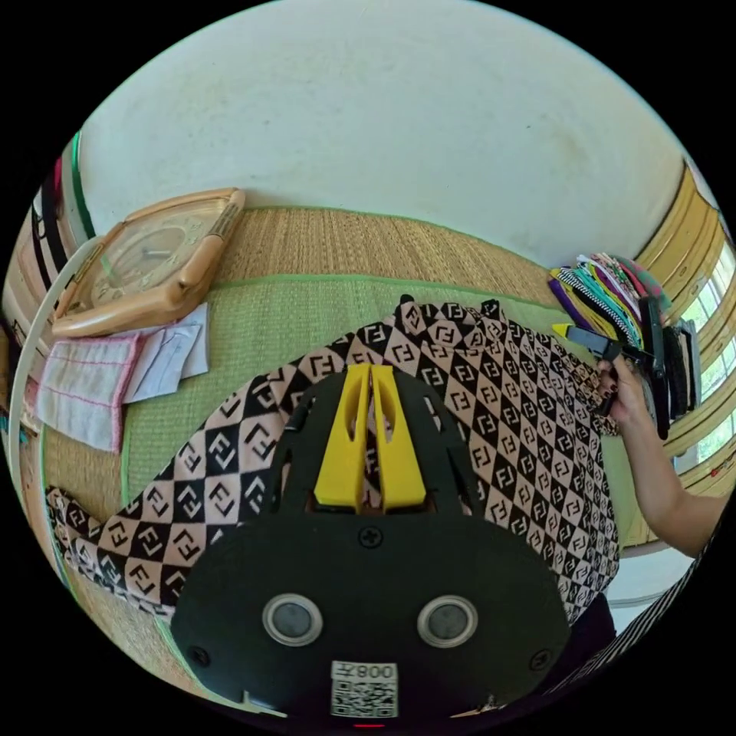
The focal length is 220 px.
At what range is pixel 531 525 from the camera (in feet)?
0.666

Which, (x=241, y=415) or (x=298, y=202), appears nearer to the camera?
(x=241, y=415)

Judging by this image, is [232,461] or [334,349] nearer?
[232,461]

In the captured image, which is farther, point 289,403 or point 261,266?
point 261,266

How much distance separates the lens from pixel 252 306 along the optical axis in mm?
267

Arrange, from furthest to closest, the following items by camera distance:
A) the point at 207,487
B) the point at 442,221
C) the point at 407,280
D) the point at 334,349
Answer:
the point at 442,221
the point at 407,280
the point at 334,349
the point at 207,487

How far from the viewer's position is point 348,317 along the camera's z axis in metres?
0.295

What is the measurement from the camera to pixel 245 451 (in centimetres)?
16.3

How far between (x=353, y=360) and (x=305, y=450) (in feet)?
0.573

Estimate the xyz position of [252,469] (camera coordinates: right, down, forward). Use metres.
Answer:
(-0.100, 0.081, 0.158)

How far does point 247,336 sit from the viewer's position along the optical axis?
24.6cm

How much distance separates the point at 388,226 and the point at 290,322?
1.194 feet

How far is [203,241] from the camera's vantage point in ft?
0.687

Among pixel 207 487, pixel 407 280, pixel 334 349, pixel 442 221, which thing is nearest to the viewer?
pixel 207 487

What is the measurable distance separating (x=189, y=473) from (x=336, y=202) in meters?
0.579

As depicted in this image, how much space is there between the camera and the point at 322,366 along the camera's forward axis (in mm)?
228

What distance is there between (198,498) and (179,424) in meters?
0.090

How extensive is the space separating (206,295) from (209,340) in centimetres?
8.9

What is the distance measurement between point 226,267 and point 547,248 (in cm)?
106.8

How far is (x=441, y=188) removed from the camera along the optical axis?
1.380 feet

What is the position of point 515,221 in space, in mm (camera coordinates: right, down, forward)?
(490, -514, 516)

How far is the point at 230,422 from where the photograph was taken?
6.65 inches

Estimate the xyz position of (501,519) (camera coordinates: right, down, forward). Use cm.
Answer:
(16.2, 17.9, 20.1)
